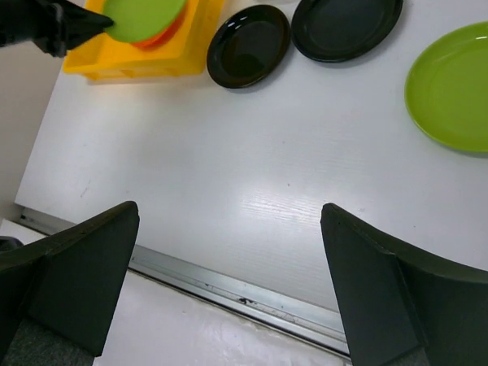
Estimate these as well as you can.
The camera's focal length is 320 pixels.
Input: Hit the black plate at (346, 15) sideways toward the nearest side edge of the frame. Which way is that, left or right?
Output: Right.
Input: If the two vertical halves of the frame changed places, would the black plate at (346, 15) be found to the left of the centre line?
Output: Yes.
